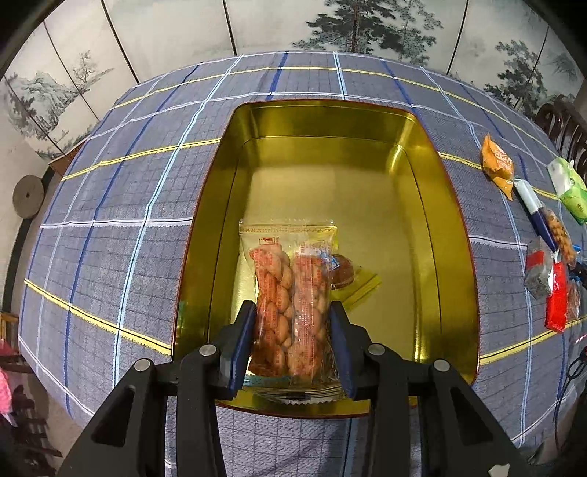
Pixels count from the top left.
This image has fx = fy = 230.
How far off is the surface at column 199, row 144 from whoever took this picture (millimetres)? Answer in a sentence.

The range from the camera to the surface at column 199, row 144 is 230 millimetres.

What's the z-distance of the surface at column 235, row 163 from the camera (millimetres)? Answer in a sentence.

From where the picture was taken, the surface at column 235, row 163 is about 193 millimetres away.

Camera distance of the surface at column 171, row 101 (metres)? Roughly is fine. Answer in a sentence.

The surface at column 171, row 101 appears at a camera distance of 0.29 metres.

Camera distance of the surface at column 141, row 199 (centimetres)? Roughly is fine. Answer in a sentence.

The surface at column 141, row 199 is at a depth of 21 centimetres.

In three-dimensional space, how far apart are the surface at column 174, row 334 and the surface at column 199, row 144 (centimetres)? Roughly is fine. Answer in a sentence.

The distance of the surface at column 174, row 334 from the surface at column 199, row 144 is about 22 centimetres.

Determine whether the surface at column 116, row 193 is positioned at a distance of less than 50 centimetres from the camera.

Yep.

